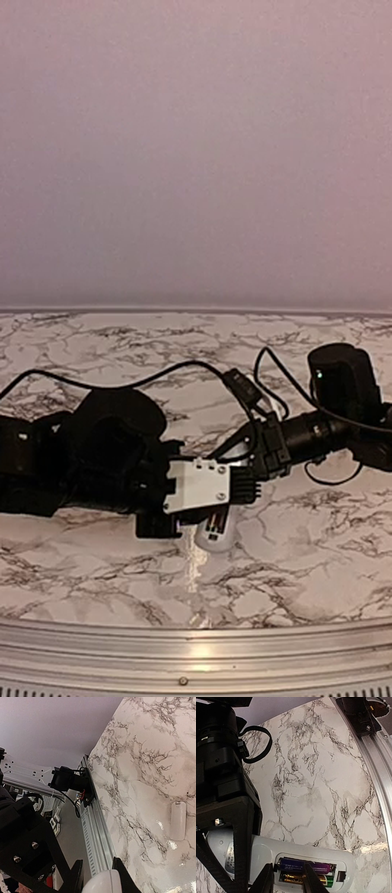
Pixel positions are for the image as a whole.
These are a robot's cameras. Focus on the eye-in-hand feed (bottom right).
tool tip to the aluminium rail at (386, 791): 227 mm
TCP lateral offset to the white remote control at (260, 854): left: 22 mm
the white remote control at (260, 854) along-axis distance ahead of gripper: 11 mm
